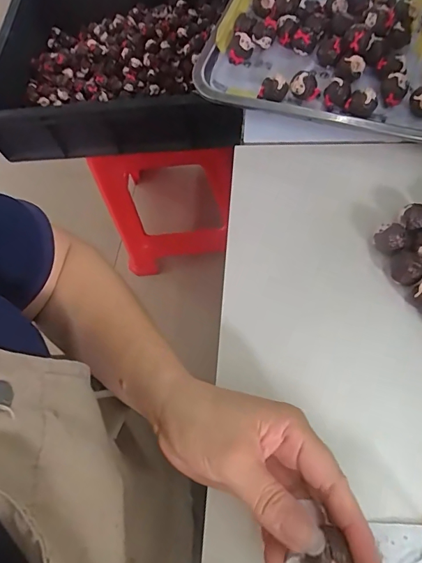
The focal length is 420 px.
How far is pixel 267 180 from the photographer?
1.235 ft

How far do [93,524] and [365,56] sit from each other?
428mm

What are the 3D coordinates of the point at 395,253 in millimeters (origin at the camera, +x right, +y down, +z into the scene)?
(142, -22, 315)

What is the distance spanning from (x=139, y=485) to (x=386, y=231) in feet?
0.831

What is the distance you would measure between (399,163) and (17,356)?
330 millimetres

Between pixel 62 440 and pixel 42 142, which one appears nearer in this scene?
pixel 62 440

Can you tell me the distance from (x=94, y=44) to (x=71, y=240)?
1.992 ft

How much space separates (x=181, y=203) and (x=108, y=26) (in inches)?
25.72

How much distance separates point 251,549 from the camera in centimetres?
31.4

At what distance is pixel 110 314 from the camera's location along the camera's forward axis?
0.325 meters

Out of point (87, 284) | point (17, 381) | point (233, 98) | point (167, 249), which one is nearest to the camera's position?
point (17, 381)

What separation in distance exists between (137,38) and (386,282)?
0.730m

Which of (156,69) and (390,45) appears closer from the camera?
(390,45)

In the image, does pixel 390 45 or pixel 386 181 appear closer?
pixel 386 181

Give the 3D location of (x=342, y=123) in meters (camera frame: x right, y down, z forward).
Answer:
(0.118, -0.141, 0.358)

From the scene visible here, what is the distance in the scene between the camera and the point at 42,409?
0.233m

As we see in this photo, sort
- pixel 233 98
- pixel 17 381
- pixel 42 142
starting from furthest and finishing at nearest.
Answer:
pixel 42 142 → pixel 233 98 → pixel 17 381

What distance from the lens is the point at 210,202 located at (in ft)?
4.521

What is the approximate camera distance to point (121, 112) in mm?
708

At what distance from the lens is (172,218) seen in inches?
58.00

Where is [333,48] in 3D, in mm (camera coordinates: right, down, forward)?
(119, -227, 386)

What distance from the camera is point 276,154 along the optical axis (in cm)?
38.8

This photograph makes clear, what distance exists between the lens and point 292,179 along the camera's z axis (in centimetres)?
37.3
